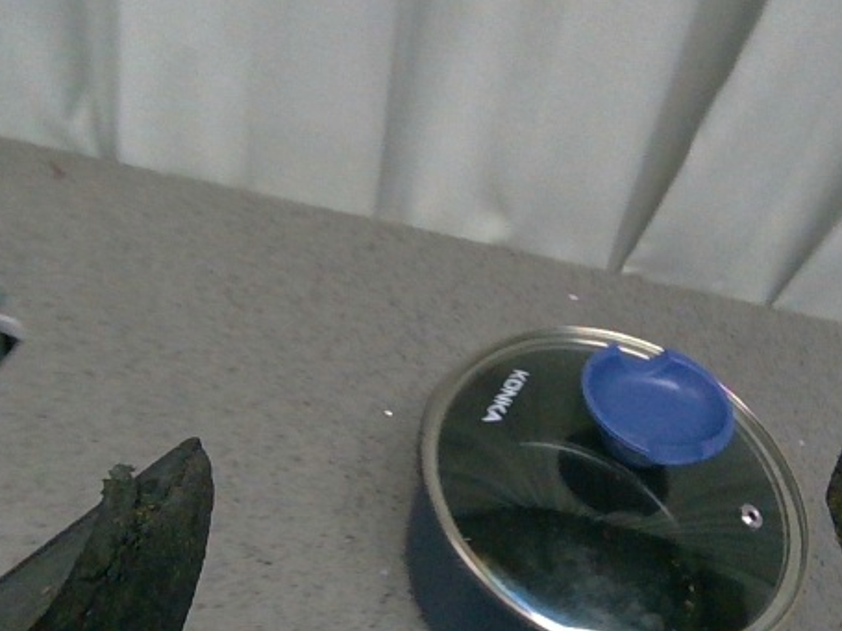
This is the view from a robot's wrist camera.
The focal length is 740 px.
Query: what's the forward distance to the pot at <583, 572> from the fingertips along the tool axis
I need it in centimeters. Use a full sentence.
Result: Looking down the gripper's axis, the fingertips are behind the pot at <583, 572> by 11.8 centimeters.
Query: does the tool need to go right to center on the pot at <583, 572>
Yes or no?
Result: yes
